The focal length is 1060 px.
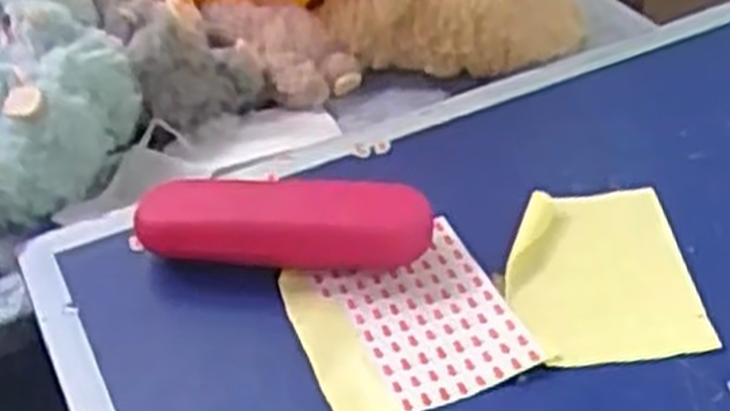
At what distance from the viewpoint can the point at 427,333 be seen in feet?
1.665

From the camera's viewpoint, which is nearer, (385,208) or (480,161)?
(385,208)

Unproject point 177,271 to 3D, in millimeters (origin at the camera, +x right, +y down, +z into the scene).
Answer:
(-97, 34, 545)

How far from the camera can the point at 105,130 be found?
0.641 meters

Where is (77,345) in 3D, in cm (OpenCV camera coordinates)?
(-14.0, 6.8, 51.1)

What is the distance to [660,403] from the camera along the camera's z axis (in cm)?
46.3

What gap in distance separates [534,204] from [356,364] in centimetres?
13.7

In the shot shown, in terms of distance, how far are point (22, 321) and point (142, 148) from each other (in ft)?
0.446

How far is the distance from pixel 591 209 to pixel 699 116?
10.3cm

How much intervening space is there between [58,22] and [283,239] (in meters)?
0.218

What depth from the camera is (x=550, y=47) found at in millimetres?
674

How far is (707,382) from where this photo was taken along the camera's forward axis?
47.2cm

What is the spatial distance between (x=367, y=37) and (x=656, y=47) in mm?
186

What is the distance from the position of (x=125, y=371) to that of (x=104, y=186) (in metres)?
0.193

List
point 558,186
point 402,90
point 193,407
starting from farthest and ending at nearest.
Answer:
point 402,90 > point 558,186 > point 193,407

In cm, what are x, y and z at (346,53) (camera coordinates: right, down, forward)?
(-1.2, -9.9, 70.6)

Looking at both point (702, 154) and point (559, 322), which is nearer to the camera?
point (559, 322)

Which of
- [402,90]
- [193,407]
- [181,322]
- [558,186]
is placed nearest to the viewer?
[193,407]

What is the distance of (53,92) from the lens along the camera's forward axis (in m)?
0.615

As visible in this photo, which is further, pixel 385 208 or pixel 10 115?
pixel 10 115

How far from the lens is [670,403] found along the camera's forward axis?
1.516ft

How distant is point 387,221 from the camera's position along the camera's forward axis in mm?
523

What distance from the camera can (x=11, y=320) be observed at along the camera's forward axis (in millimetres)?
571
